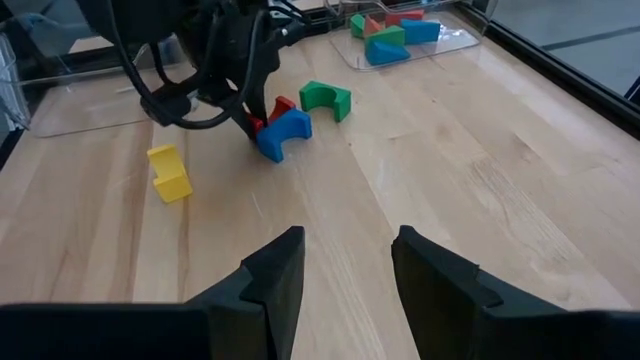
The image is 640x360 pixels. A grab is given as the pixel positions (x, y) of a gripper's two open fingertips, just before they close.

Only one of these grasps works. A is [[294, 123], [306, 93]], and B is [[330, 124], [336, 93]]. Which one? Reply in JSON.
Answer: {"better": "B", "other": "blocked"}

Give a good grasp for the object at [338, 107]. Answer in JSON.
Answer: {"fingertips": [[322, 120], [358, 100]]}

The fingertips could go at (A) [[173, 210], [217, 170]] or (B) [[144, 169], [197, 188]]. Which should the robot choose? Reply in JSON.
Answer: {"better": "B", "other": "slips"}

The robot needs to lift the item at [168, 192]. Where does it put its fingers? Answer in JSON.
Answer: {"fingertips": [[149, 195], [194, 158]]}

